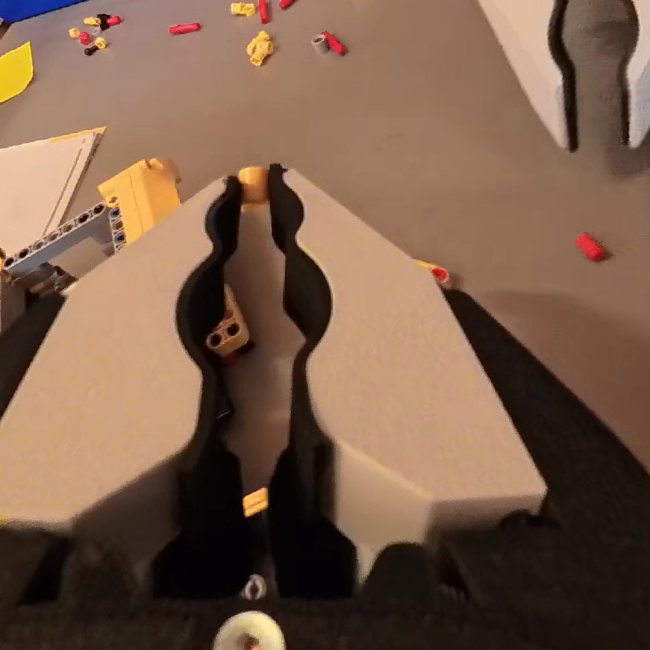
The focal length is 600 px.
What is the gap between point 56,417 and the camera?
0.243ft

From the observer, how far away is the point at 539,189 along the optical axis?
231 millimetres

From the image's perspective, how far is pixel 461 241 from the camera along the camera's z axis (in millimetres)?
232

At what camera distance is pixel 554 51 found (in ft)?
0.603

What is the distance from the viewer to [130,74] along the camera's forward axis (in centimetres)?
37.7

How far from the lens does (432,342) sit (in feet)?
0.293

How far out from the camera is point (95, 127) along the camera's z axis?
0.361m

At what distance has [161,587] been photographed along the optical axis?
20.4 centimetres
